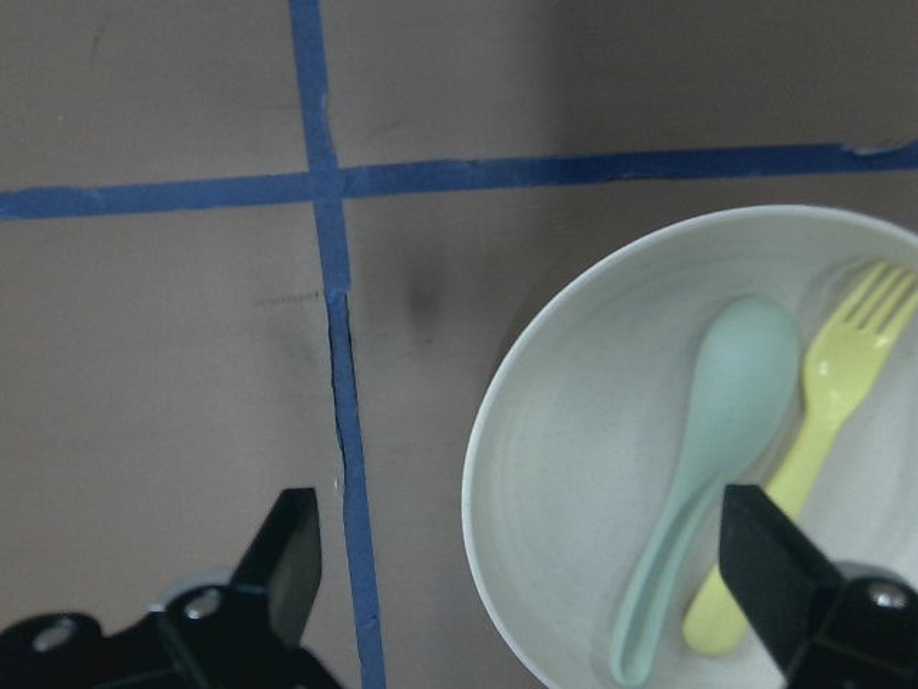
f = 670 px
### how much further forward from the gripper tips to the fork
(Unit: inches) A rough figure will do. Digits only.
3

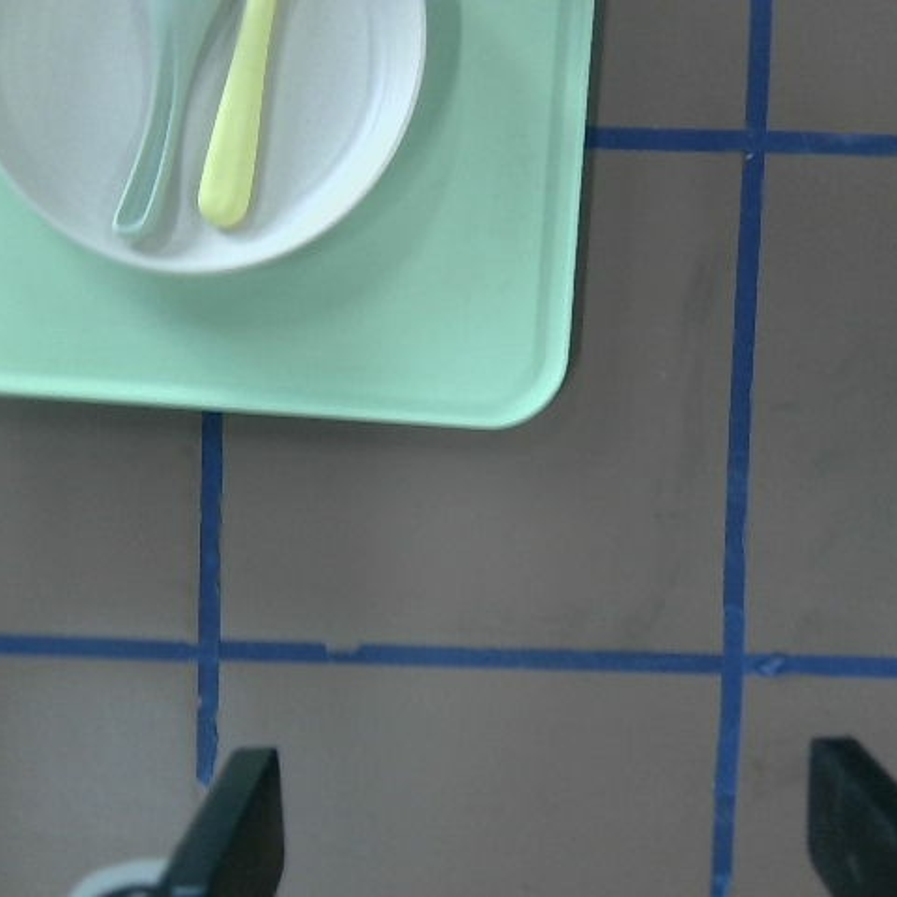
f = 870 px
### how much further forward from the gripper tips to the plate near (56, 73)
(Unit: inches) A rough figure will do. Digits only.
10

